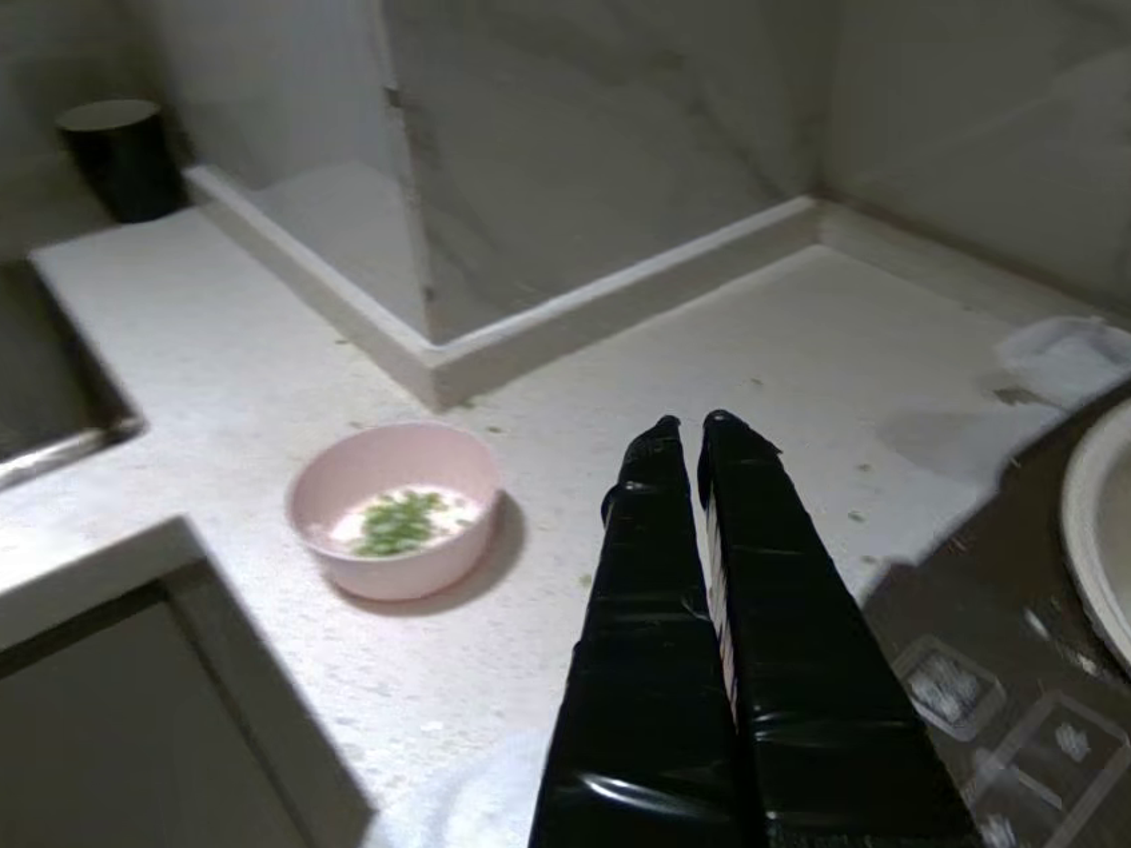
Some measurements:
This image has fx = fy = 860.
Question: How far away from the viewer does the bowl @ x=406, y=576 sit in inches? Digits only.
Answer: 18.1

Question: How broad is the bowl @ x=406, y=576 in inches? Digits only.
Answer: 4.7

